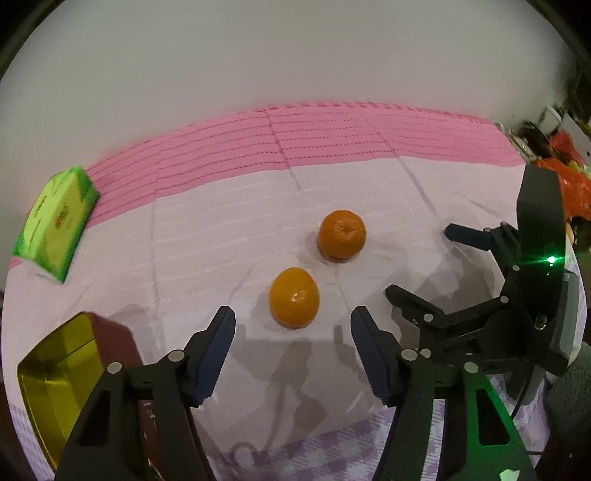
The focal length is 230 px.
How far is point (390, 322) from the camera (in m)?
0.163
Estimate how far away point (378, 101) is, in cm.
32.5
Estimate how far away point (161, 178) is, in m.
0.231
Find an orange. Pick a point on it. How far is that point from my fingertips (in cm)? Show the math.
Where the fingertips would meet: at (293, 311), depth ≈ 13.1 cm
Orange: at (294, 298), depth ≈ 14.3 cm
Ahead = object depth − fingertip depth = 14.3 − 13.1 = 1.2 cm
Right of the fingertips ≈ 0.0 cm
Down from the fingertips ≈ -0.6 cm
Straight-line distance = √(ahead² + right² + down²) = √(1.2² + 0.0² + (-0.6)²) = 1.3 cm
